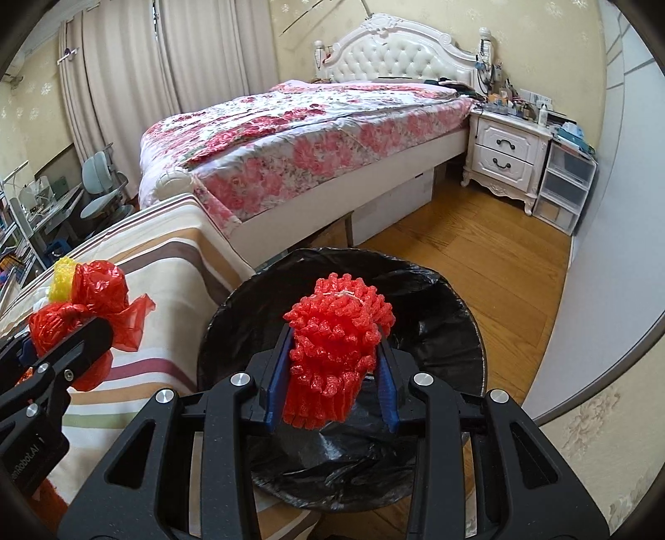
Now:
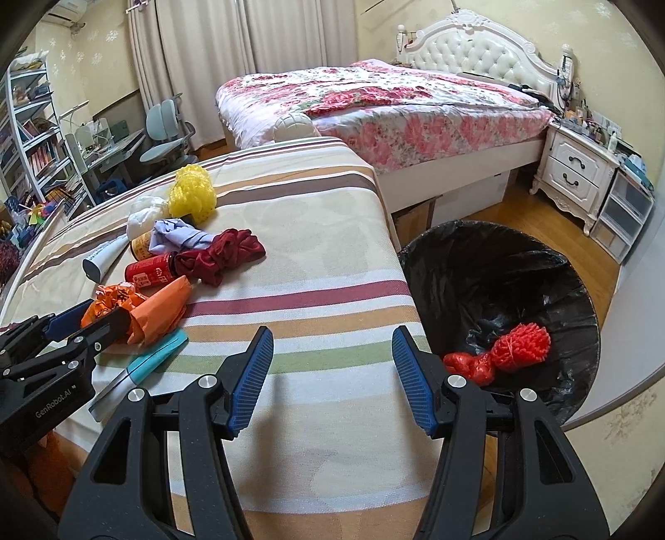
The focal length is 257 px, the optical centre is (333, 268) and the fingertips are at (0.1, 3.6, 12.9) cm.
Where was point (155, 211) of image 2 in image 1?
[46, 300]
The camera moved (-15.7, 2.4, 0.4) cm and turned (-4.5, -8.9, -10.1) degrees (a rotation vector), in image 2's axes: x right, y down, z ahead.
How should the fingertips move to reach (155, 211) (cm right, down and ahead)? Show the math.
Same point in image 1: (46, 300)
Lens distortion: too large to triangulate
Depth ≈ 21.9 cm
Right of the camera ≈ -18.8 cm
Down from the camera ≈ -6.0 cm
Offset = (right, down, depth) - fingertips = (-18.8, -6.0, 21.9) - (0.1, 3.6, 12.9) = (-18.9, -9.6, 9.0) cm
Between the fingers? no
